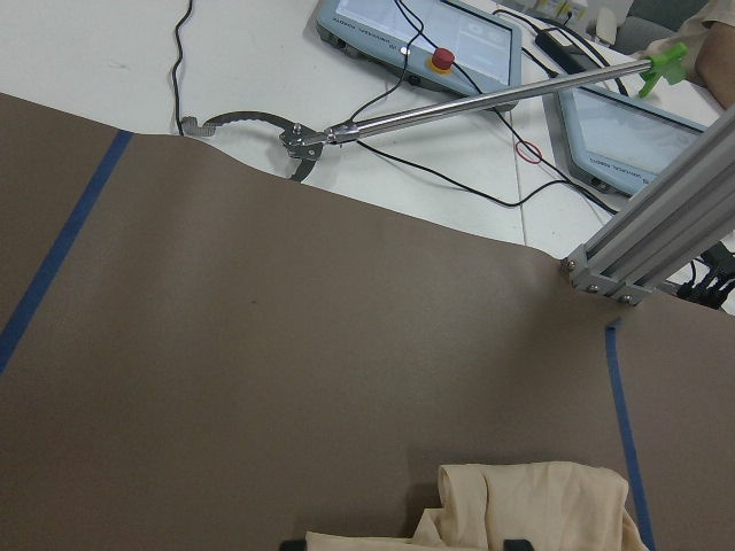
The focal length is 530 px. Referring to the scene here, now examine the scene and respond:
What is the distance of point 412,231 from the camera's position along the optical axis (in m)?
0.427

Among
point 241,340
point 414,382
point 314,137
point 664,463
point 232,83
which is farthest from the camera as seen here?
point 232,83

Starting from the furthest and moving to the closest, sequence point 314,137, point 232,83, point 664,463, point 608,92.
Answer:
point 608,92 > point 232,83 > point 314,137 > point 664,463

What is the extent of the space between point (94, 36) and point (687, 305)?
0.671 meters

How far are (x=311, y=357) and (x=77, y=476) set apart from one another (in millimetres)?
140

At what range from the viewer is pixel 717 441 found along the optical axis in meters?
0.408

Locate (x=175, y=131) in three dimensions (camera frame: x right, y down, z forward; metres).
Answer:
(-0.199, -0.152, 0.552)

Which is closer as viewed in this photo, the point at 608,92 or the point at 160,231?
the point at 160,231

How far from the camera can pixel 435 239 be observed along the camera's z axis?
429 millimetres

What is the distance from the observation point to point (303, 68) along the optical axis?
2.224 feet

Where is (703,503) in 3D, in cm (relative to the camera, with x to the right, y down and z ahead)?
(23.6, 15.8, 37.4)

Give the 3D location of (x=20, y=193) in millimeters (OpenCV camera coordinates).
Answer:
(-219, -54, 335)

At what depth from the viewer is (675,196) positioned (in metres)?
0.358

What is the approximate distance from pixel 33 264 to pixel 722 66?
45.05 inches

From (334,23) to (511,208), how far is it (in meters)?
0.336

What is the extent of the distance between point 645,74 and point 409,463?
0.845 metres

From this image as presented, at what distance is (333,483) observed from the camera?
0.982 feet

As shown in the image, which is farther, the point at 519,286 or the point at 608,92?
the point at 608,92

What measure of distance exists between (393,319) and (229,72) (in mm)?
414

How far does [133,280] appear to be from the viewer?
0.327m

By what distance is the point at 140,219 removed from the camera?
1.154 feet

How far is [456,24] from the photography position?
2.646ft

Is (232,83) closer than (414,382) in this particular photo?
No
